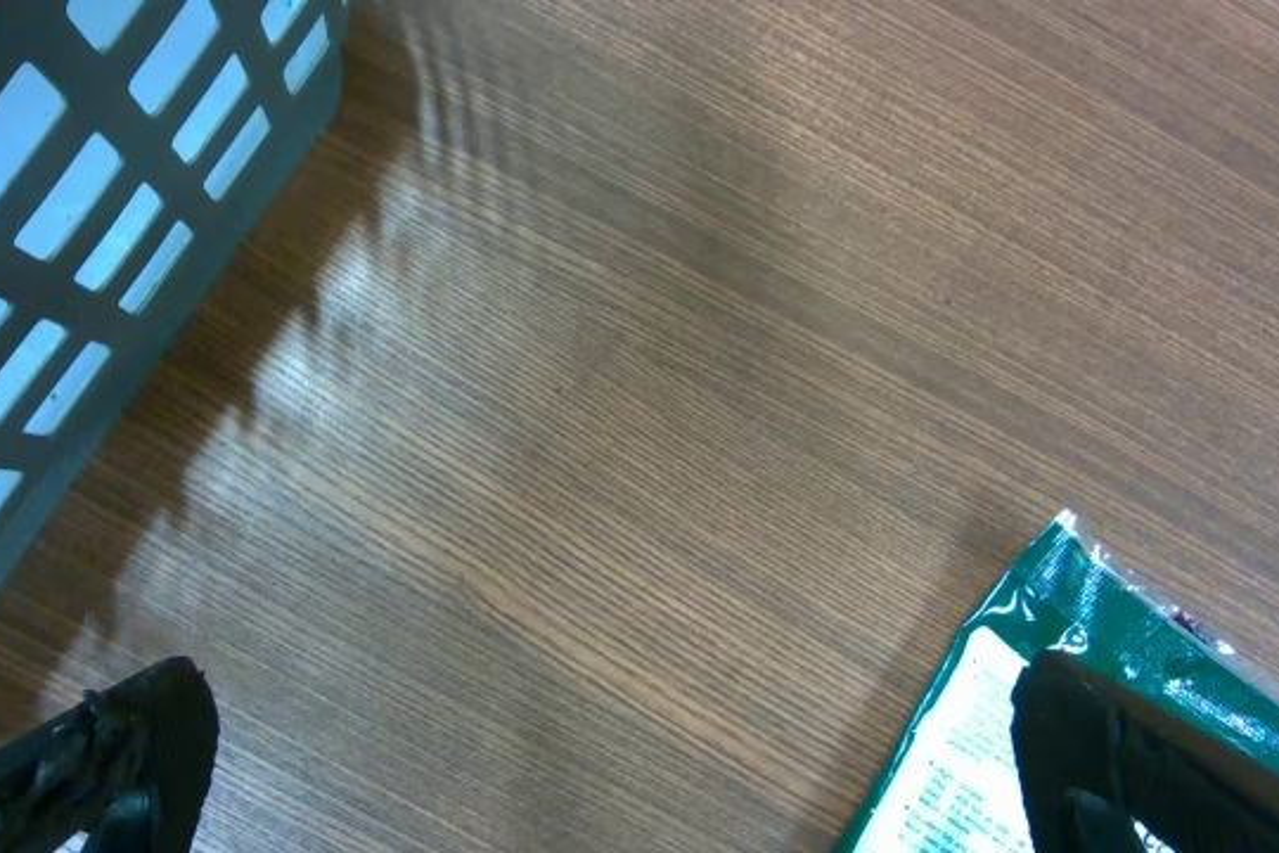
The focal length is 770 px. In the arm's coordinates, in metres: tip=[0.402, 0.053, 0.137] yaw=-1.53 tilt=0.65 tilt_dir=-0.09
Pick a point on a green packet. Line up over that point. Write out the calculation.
Green packet: pixel (1069, 603)
Where the gripper would land: (564, 623)
Offset right in the picture ≈ 0.163 m
Offset up in the picture ≈ 0.006 m
Picture right, in the arm's axes = (cos(yaw), sin(yaw)) = (cos(-1.53), sin(-1.53)) = (0.041, -0.999)
Picture up, in the arm's axes = (-sin(yaw), cos(yaw)) = (0.999, 0.041)
Move = offset right × picture right + offset up × picture up = 0.163 × (0.041, -0.999) + 0.006 × (0.999, 0.041) = (0.013, -0.163) m
Goal = tip + move = (0.402, 0.053) + (0.013, -0.163) = (0.415, -0.110) m
Length of the move = √(0.013² + (-0.163)²) = 0.164 m
Lined up already (within 0.02 m)? 0.164 ≥ 0.02, so no
